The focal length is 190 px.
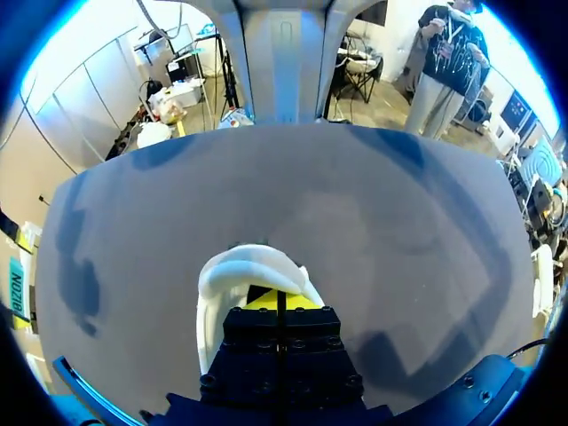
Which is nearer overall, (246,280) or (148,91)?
(246,280)

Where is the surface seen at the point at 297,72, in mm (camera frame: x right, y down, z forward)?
(45, -424, 427)

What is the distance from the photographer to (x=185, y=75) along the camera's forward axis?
1.506 metres

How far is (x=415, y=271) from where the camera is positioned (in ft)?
0.600

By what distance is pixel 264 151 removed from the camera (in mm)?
264

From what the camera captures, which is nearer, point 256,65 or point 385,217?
point 385,217

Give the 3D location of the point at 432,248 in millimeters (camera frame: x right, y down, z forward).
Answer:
(205, 43, 193)

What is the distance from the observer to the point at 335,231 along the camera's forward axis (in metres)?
0.209

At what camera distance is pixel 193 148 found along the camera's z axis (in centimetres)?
27.4

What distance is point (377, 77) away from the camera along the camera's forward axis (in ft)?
4.305

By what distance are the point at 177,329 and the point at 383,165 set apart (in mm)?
356

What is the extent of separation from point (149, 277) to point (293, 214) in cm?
20.0

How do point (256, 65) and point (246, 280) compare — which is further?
point (256, 65)

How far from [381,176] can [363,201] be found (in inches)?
2.36

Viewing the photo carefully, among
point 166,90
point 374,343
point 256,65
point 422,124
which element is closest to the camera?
point 374,343

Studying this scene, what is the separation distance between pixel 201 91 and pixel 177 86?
30.7 centimetres

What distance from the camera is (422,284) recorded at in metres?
0.175

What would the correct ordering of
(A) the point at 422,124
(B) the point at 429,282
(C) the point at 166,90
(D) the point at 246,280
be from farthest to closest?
(C) the point at 166,90 → (A) the point at 422,124 → (B) the point at 429,282 → (D) the point at 246,280

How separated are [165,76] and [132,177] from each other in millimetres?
2390

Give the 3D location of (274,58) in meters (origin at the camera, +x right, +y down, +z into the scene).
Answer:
(-0.022, -0.444, 0.383)

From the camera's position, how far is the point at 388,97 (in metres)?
1.760

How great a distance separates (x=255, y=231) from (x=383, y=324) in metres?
0.183

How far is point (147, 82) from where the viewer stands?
1.376m
